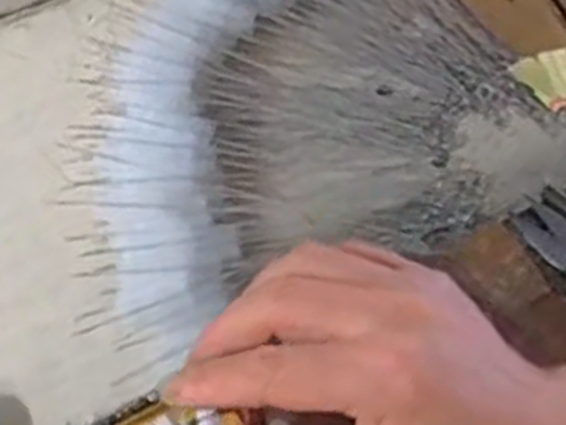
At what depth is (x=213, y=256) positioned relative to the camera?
506mm

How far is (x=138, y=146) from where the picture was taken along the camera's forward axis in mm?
517

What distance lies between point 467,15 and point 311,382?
0.39 m

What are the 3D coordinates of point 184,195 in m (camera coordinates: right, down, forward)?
(-0.055, -0.010, 0.513)

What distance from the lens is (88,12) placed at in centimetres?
63.1

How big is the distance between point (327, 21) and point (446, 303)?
0.32 meters

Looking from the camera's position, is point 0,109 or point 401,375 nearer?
point 401,375

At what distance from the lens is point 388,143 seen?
1.906 feet

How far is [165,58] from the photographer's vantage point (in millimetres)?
552

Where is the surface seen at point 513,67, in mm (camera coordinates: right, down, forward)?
(144, -92, 588)

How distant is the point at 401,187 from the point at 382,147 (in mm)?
29

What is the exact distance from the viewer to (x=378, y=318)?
307mm

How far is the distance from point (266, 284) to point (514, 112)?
328 mm

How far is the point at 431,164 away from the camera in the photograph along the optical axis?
0.58 metres

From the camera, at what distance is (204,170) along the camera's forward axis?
0.52 metres

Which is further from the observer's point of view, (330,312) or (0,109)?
(0,109)

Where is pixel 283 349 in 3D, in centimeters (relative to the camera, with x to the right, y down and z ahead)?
(0.0, 4.4, 30.5)

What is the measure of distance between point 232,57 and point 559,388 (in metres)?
0.32

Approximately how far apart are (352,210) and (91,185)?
15.4 centimetres

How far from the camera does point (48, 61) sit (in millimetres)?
610
